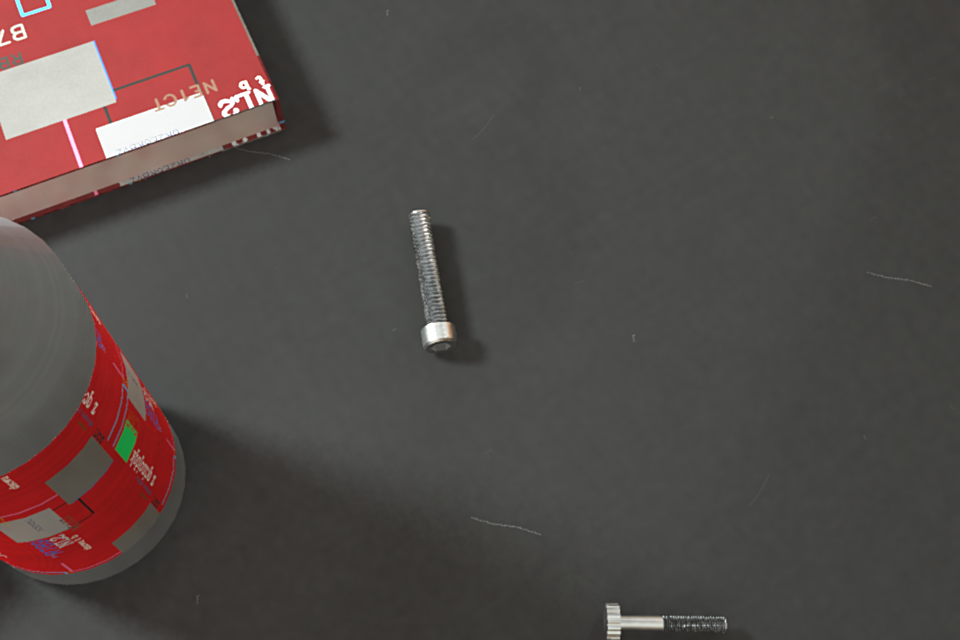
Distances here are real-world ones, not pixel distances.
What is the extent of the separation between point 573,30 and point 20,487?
0.29 m

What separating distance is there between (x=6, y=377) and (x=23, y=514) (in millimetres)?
59

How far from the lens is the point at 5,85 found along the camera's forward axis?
434 mm

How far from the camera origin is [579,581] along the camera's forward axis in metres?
0.38

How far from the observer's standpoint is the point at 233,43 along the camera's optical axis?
1.457 ft

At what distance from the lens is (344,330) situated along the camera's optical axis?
41.6cm

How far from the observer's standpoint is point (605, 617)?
1.205 feet

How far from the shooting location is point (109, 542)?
1.155 feet

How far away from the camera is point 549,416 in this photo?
0.40 metres

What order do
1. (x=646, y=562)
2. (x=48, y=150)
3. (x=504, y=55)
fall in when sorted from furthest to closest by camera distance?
1. (x=504, y=55)
2. (x=48, y=150)
3. (x=646, y=562)

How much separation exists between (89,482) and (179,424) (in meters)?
0.09

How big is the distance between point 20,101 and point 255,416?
15.2 centimetres

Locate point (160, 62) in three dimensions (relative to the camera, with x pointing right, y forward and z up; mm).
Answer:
(-123, 440, 99)

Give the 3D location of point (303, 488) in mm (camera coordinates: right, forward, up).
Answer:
(-60, 390, -57)

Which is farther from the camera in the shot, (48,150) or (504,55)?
(504,55)

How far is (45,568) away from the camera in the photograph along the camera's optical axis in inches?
13.93

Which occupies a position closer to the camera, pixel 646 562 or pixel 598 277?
pixel 646 562

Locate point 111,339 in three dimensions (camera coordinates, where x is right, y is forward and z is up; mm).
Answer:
(-103, 320, -5)

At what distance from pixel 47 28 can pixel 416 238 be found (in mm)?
169

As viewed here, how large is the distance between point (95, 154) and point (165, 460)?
0.417ft

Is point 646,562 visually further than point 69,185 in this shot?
No

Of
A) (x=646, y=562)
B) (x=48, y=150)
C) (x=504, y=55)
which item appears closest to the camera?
(x=646, y=562)

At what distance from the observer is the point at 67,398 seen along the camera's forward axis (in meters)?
0.28
